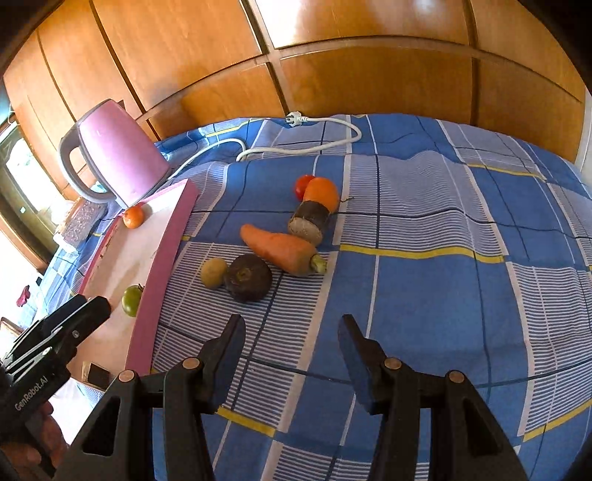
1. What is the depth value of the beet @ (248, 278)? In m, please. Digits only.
0.173
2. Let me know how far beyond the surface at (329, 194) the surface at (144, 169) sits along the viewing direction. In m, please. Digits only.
0.150
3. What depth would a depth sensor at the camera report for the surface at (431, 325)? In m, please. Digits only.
0.130
